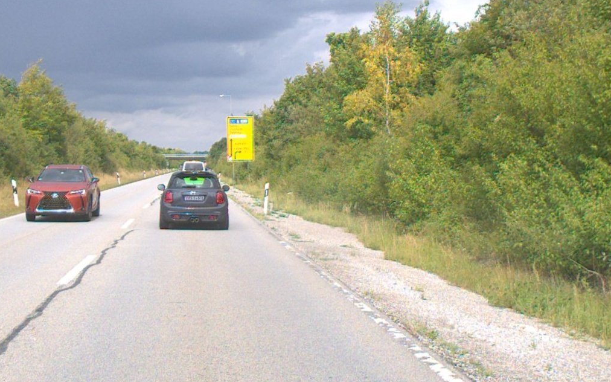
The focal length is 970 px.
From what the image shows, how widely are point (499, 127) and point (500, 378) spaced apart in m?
11.9

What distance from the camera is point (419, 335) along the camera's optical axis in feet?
29.6

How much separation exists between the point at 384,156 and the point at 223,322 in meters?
19.1

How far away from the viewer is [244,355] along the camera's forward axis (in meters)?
7.90

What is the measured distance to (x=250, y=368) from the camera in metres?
7.33

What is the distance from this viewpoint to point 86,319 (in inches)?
372

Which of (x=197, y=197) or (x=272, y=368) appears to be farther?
(x=197, y=197)

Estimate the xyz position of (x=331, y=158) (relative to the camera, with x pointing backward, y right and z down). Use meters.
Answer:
(-42.76, 1.11, -1.34)

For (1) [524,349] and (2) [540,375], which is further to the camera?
(1) [524,349]

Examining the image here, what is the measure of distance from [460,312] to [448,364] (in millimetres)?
3599

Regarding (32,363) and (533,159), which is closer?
(32,363)

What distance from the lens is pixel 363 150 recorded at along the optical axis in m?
35.4

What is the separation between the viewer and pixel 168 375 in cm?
705

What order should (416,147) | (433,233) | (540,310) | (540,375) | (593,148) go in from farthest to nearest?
(416,147), (433,233), (593,148), (540,310), (540,375)

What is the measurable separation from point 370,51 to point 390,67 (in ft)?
3.10

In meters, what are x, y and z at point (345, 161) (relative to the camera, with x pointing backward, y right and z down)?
(-37.26, 1.48, -1.09)

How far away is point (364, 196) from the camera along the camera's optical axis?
31.9m

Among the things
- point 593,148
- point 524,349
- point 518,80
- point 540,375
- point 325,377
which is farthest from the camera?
point 518,80

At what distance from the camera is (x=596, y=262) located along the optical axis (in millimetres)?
14613

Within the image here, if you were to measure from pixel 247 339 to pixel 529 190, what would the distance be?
919cm

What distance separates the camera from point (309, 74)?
233ft

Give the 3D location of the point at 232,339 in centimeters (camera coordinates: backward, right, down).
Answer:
(-855, -64, 124)

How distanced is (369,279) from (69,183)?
1553 centimetres
